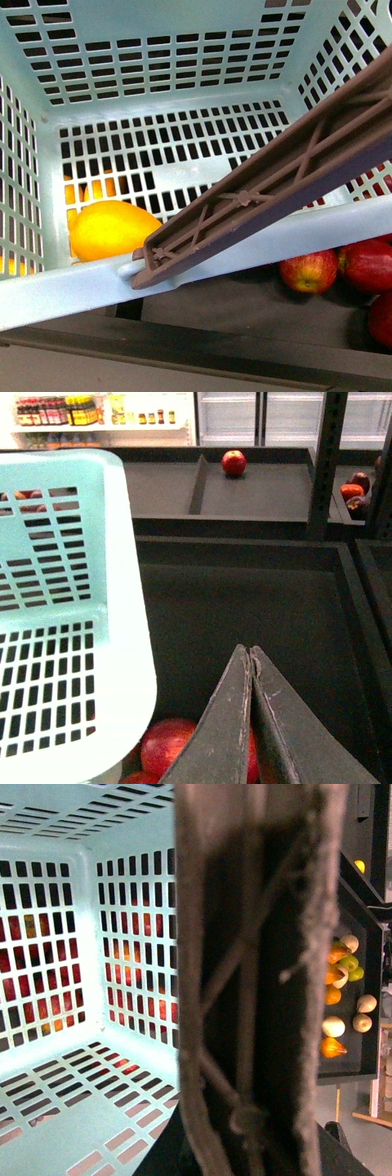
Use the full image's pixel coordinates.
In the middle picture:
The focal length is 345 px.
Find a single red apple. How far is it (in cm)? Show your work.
Location: (235, 462)
Endpoints: (221, 464), (246, 464)
Size in the image = 246 - 221 = 25 px
Actual size ≈ 10.0 cm
Depth = focal length * actual size / size in the image = 345 * 10.0 / 25 = 138.0 cm
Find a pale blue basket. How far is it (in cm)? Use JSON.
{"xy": [47, 498], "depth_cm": 31.9}
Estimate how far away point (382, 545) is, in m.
0.786
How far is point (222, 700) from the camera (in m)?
0.074
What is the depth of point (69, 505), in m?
0.339
